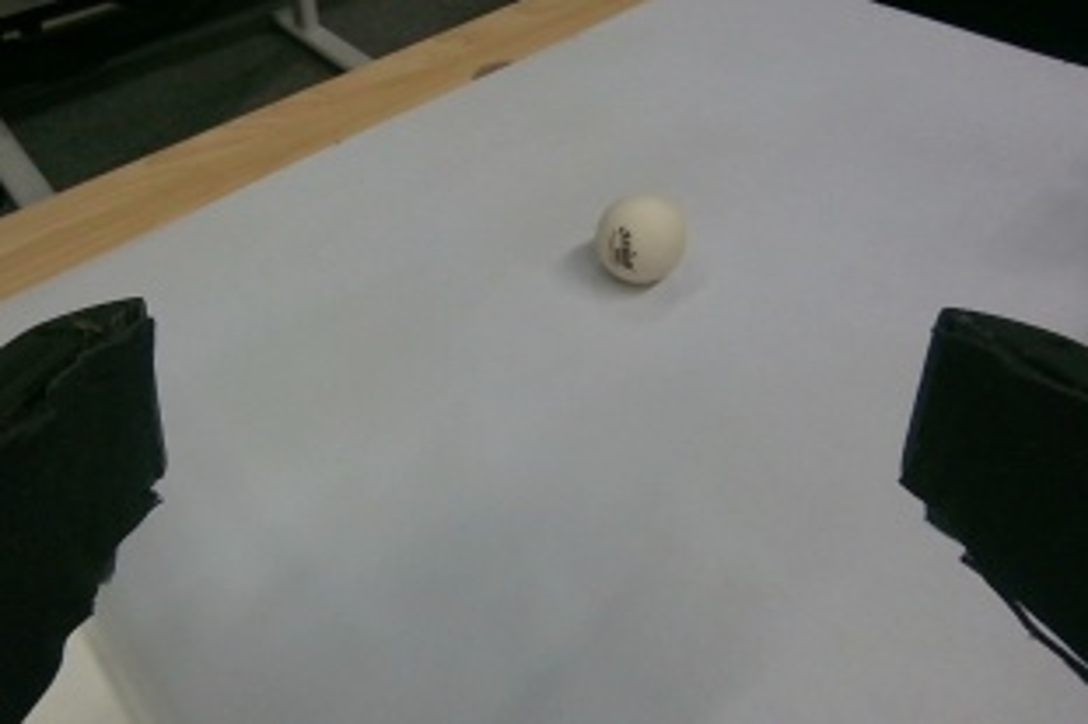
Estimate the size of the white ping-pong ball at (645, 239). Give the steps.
Real span ≈ 3.8 cm
Edge pixels: (596, 239), (683, 239)
Apparent span = 683 − 596 = 87 px
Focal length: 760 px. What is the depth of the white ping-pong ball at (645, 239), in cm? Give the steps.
Depth = focal length × real span / apparent span = 760 × 3.8 / 87 = 33.2 cm
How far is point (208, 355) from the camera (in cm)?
32.1
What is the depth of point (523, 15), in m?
0.607
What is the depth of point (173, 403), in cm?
30.3
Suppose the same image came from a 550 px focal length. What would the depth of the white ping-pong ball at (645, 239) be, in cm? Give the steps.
Depth = focal length × real span / apparent span = 550 × 3.8 / 87 = 24.0 cm
